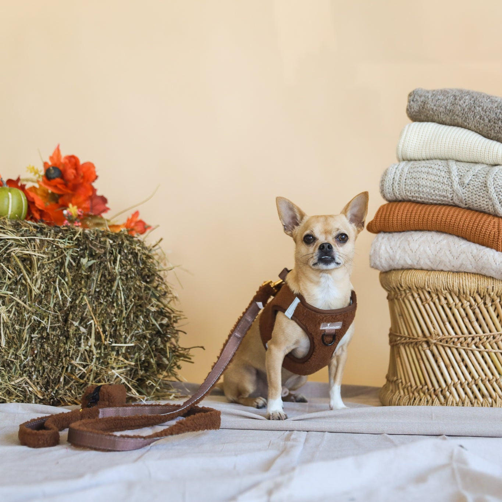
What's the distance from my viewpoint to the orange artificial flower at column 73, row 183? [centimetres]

118 centimetres

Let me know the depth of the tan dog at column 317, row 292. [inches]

41 inches

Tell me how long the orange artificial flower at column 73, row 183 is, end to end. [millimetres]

124 millimetres

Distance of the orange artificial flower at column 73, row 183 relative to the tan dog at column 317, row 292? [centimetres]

43 centimetres

